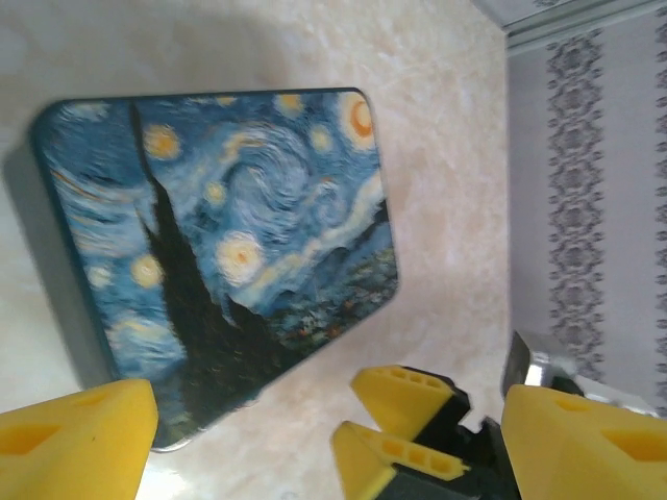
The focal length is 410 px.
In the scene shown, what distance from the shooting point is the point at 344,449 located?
0.204m

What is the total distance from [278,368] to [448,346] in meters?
0.330

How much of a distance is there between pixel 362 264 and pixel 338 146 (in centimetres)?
6.6

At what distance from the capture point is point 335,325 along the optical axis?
218 millimetres

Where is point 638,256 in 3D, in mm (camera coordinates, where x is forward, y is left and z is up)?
(565, -435, -5)

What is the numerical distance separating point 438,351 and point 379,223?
26.2cm

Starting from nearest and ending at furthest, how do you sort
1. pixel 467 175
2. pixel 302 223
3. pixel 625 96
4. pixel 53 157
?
pixel 53 157
pixel 302 223
pixel 467 175
pixel 625 96

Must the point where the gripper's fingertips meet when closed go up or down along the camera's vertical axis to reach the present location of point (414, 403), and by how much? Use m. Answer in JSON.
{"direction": "down", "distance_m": 0.063}

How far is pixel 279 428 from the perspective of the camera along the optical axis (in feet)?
0.947

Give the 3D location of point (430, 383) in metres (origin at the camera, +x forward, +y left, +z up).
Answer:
(0.273, -0.070, -0.087)

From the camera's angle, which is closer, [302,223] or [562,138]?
[302,223]

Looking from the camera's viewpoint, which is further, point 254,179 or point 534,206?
point 534,206

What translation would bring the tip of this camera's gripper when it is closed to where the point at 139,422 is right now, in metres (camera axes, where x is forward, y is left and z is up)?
(-0.006, 0.041, -0.002)

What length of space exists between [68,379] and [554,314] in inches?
25.77

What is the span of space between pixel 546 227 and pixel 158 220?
641 mm

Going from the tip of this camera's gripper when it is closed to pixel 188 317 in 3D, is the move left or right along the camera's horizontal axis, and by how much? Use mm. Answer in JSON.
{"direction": "left", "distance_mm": 54}

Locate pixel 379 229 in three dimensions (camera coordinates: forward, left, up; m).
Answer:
(0.246, -0.032, 0.014)

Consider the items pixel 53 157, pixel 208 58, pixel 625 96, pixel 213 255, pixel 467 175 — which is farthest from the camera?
pixel 625 96

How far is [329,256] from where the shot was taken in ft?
0.701

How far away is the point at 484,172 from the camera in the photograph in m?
0.542

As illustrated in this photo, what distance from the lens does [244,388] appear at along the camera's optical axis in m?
0.176

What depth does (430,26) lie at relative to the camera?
43.9 centimetres

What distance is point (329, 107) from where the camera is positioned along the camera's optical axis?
0.694ft

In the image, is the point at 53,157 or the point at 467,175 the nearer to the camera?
the point at 53,157

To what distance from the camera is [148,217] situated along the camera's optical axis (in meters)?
0.146

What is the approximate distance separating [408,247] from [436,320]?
0.323 feet

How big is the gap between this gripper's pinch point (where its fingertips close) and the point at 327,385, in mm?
241
